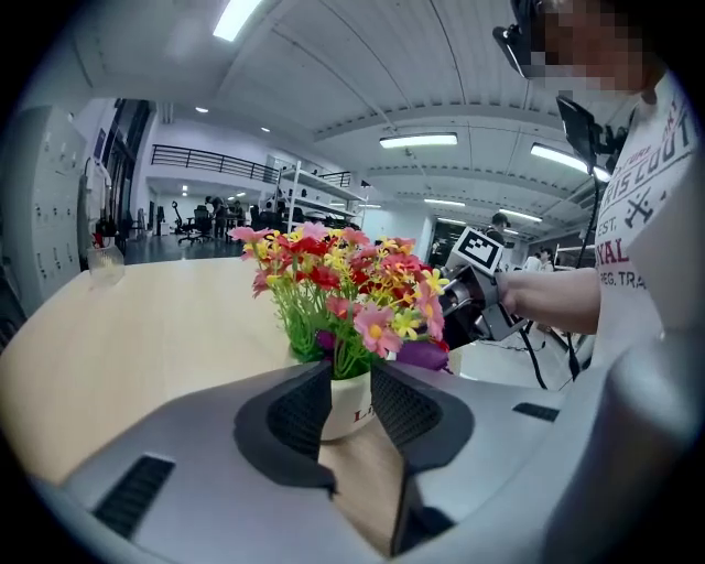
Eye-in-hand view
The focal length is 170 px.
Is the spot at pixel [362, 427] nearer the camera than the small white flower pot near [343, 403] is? no
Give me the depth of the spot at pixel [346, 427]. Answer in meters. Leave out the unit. 0.122
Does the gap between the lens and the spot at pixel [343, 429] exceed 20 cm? no
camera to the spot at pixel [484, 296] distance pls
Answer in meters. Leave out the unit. 0.170
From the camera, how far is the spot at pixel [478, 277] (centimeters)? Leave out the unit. 17.6
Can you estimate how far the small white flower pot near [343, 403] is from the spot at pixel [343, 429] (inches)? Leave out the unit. 1.5
